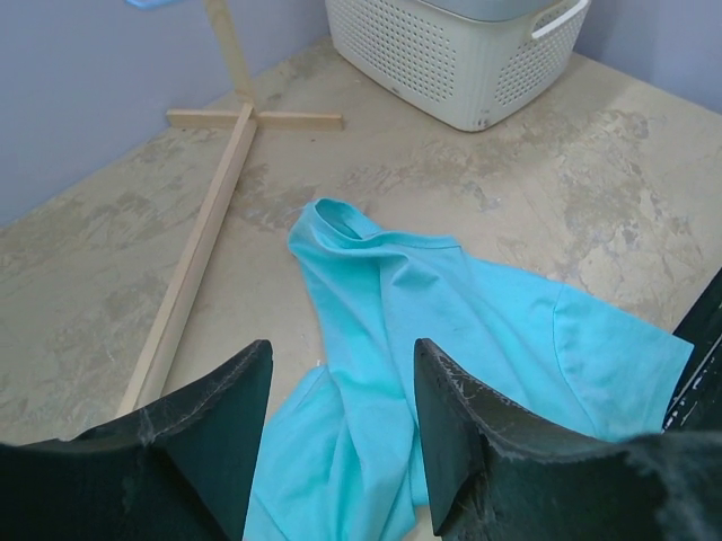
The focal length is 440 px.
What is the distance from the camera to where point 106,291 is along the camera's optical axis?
530mm

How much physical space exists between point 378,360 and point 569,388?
7.28 inches

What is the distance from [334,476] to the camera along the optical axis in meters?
0.390

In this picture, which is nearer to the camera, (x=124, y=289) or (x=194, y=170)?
(x=124, y=289)

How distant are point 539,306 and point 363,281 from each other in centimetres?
19.1

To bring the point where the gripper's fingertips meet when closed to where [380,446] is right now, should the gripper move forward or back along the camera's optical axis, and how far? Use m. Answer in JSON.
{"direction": "forward", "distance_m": 0.217}

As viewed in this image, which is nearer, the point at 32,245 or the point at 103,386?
the point at 103,386

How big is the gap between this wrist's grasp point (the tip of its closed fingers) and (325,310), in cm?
32.6

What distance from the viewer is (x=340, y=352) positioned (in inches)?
17.45

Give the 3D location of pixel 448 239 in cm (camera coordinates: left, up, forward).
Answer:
(-9.1, 3.9, 49.2)

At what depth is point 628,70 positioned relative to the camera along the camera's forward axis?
0.713 m

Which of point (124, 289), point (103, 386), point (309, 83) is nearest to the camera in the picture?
point (103, 386)

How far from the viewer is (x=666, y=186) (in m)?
0.556

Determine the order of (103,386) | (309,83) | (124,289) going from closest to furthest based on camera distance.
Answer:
(103,386), (124,289), (309,83)

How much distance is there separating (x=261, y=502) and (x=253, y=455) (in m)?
0.317

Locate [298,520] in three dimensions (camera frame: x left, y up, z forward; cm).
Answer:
(6.0, -21.6, 38.2)

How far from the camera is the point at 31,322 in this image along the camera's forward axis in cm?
51.3

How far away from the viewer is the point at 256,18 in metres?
0.682

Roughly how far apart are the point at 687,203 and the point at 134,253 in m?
0.699

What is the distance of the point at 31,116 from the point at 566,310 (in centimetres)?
69.1

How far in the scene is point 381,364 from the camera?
42.1 centimetres

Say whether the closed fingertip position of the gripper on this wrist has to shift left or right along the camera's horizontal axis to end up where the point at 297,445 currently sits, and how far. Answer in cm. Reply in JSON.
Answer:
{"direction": "left", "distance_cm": 5.8}

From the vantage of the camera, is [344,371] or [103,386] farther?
[103,386]

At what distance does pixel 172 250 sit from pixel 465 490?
0.548 metres

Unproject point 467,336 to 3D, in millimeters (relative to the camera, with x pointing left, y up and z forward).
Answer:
(-92, -57, 402)

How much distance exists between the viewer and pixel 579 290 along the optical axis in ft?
1.559

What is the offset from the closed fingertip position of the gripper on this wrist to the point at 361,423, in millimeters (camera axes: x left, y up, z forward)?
(-4, -103, 228)
